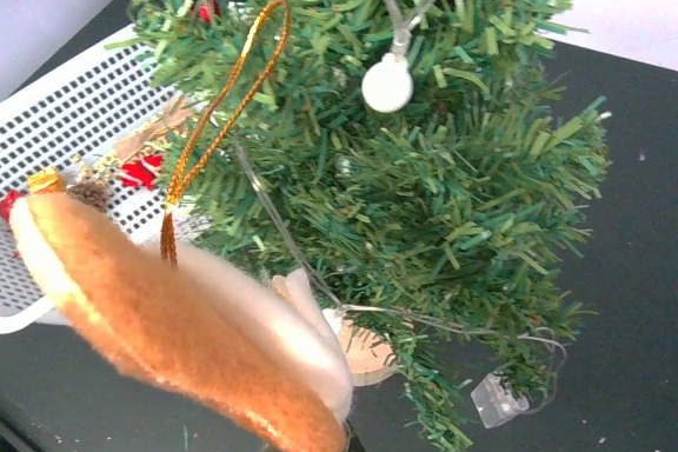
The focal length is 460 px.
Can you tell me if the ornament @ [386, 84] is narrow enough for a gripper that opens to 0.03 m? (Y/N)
Y
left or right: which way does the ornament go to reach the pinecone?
left
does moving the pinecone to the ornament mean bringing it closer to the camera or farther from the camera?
closer
